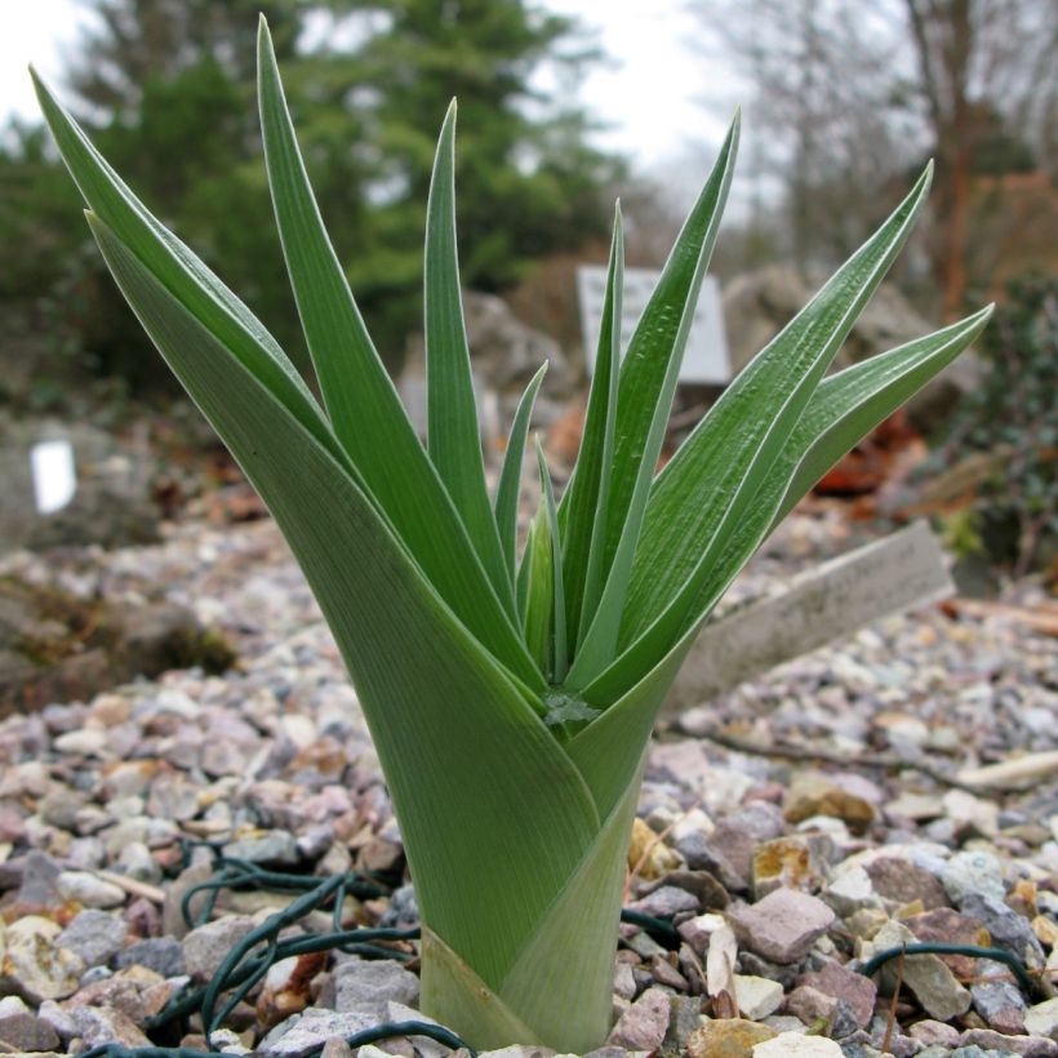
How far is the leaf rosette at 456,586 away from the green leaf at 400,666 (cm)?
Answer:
1.7
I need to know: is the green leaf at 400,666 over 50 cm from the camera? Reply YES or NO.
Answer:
NO
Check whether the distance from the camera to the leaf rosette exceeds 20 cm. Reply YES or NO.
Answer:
YES
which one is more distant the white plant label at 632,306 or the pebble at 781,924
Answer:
white plant label
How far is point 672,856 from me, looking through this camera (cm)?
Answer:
38.6
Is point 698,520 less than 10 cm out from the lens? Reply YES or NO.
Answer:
NO
